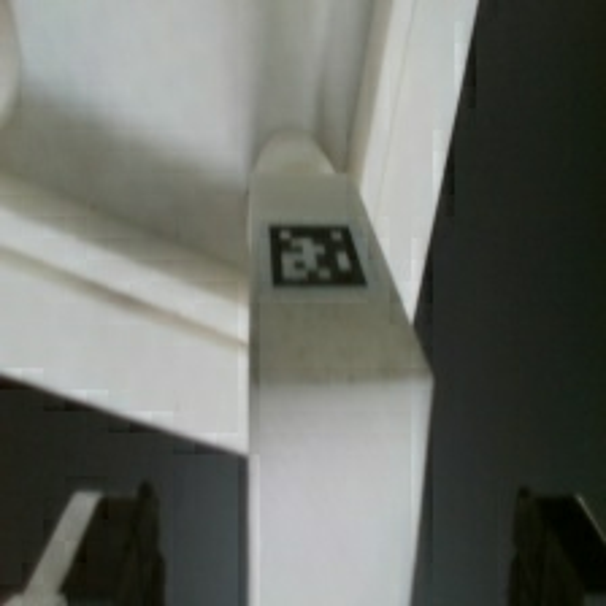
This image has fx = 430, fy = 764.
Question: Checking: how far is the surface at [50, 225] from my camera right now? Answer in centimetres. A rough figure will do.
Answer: 13

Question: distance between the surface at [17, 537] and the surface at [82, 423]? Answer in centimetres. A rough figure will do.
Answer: 4

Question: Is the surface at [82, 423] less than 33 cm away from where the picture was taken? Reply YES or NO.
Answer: YES

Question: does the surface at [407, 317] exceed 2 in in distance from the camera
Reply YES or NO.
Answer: YES

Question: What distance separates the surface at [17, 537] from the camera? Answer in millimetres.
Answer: 177

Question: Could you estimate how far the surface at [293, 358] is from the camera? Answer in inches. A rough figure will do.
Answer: 3

